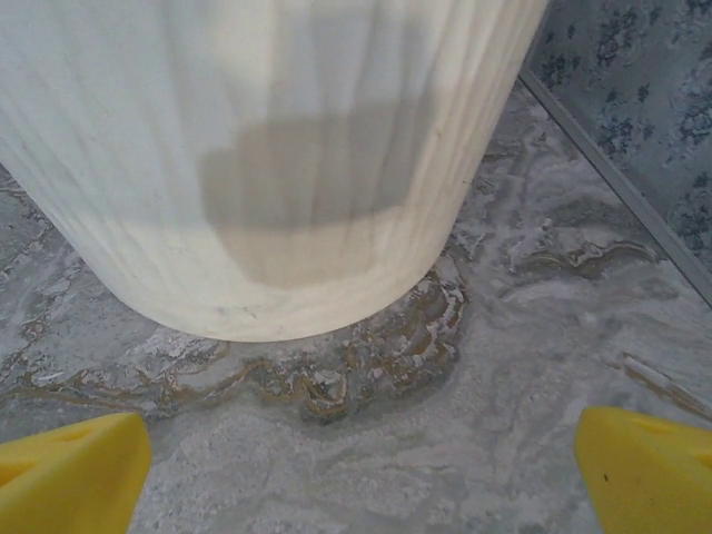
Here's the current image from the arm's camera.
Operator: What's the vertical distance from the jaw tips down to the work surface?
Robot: 8.9 cm
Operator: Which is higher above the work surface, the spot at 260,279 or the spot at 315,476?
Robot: the spot at 260,279
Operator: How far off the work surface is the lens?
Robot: 18.4 cm
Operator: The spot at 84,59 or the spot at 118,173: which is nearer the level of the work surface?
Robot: the spot at 118,173
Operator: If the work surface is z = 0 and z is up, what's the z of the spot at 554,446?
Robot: 0.0 cm
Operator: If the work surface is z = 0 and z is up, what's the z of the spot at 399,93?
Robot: 12.4 cm
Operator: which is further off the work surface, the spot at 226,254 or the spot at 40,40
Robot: the spot at 40,40
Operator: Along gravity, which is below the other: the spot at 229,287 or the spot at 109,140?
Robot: the spot at 229,287
